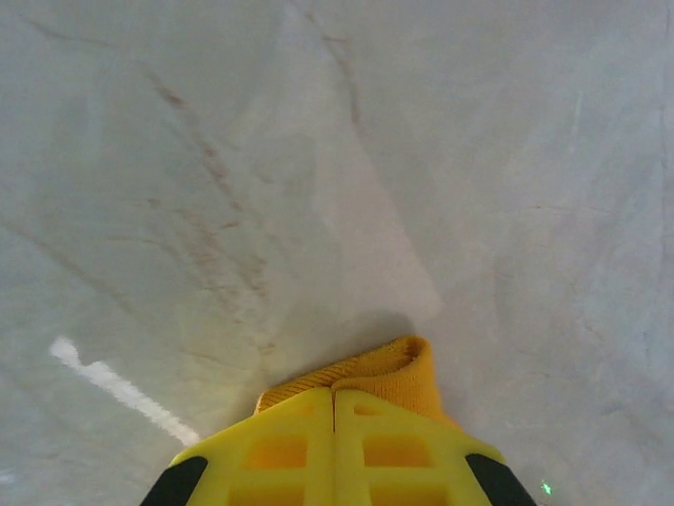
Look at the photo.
10 centimeters: is the surface at (370, 164) farther than that from the camera? Answer yes or no. no
Depth difference? the surface at (569, 271) vs. the surface at (211, 317). about 2.6 centimeters
what is distance of the surface at (211, 376) to the camera about 8.6 centimeters
